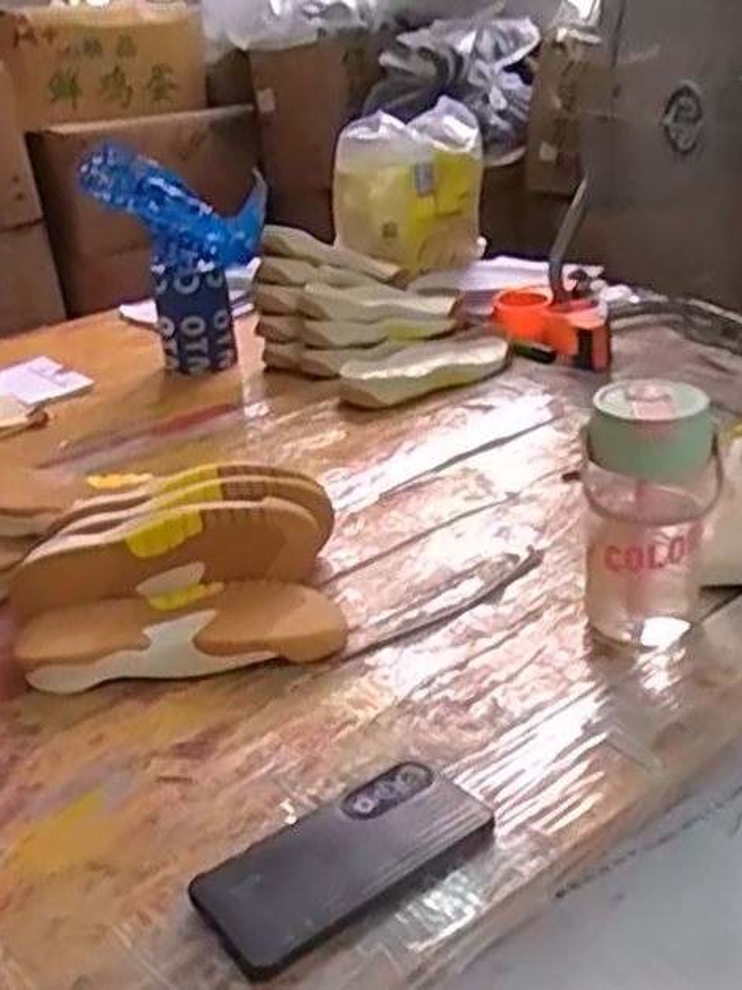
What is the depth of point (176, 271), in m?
1.378
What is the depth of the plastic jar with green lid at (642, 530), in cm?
73.7
